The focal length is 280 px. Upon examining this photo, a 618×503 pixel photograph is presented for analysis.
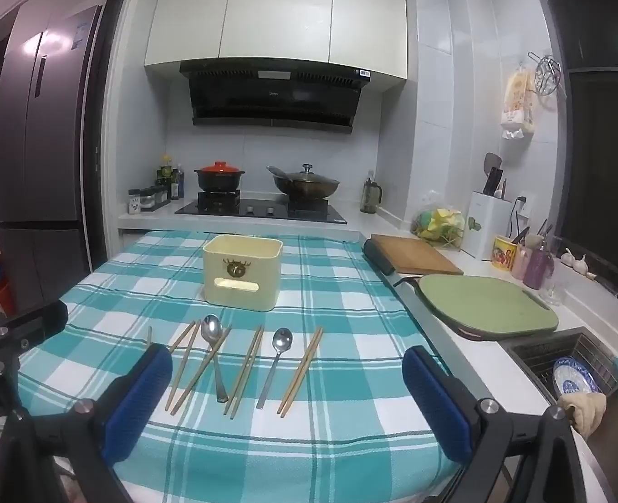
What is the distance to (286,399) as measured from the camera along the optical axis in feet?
1.160

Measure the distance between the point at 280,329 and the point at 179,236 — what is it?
680 millimetres

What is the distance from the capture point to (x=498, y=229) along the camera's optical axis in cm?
87.5

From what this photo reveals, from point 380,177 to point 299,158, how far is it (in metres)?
0.466

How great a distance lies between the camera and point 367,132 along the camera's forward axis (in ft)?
4.930

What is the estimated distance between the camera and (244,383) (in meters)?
0.369

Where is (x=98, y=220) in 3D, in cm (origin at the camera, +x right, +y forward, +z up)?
(-84.5, 89.5, 13.9)

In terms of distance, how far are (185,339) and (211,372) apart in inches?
3.90

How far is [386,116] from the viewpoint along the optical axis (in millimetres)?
1381

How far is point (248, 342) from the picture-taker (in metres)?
0.471

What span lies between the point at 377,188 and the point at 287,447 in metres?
1.364

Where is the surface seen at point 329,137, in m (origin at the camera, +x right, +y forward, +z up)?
(0.124, 1.501, 0.644)

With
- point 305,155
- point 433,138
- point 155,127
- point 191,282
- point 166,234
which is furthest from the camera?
point 305,155

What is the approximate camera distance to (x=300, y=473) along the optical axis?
0.243m

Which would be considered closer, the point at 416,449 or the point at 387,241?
the point at 416,449

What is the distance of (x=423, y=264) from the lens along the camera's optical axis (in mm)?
726

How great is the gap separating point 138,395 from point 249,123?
5.065ft

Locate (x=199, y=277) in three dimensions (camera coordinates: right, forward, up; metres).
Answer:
(-0.284, 0.685, -0.066)

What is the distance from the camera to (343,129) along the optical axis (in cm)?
142.5

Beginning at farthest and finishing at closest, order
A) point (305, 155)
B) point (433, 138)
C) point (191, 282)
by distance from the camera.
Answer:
point (305, 155) > point (433, 138) > point (191, 282)

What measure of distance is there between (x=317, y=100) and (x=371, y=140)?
0.420m

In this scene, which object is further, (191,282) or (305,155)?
(305,155)

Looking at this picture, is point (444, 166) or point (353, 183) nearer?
point (444, 166)
